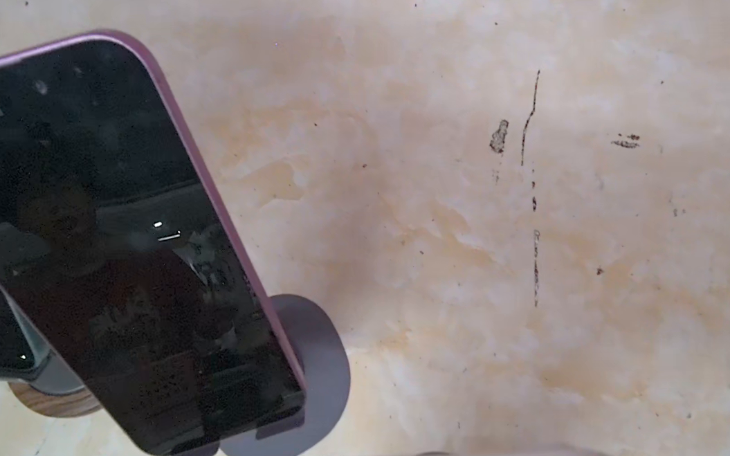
Depth to the dark-screened phone at pixel [90, 242], please. -> The range from the camera to the dark-screened phone at pixel [90, 242] is 5.9 inches.
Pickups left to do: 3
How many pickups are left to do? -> There are 3 pickups left to do.
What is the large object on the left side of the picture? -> It is a phone with a dark screen and a pink edge.
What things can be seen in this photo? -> Phones, stands, a marbled surface
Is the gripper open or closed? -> Can't tell; its jaws aren't clearly visible
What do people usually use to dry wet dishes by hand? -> A dish towel
